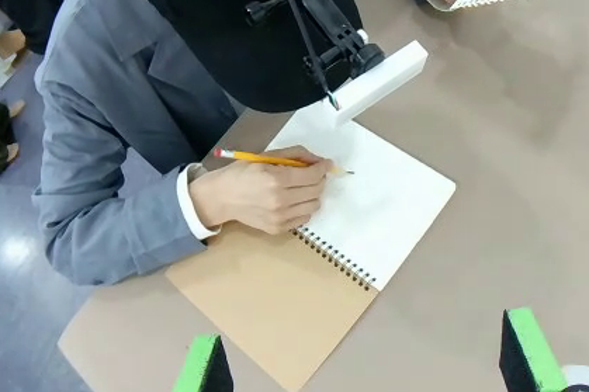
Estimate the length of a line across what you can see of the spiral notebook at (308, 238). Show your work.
Physical size ≈ 27.8 cm
Edges: (229, 336), (387, 142)
Size in the image = √((387 - 229)² + (336 - 142)²) = 250 px
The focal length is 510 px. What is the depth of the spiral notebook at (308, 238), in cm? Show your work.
Distance = focal length × physical size / size in the image = 510 × 27.8 / 250 = 56.7 cm
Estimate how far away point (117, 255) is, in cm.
54.3
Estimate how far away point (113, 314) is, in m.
0.57
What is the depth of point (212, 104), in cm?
67.1
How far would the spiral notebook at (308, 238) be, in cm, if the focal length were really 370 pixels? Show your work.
Distance = focal length × physical size / size in the image = 370 × 27.8 / 250 = 41.1 cm
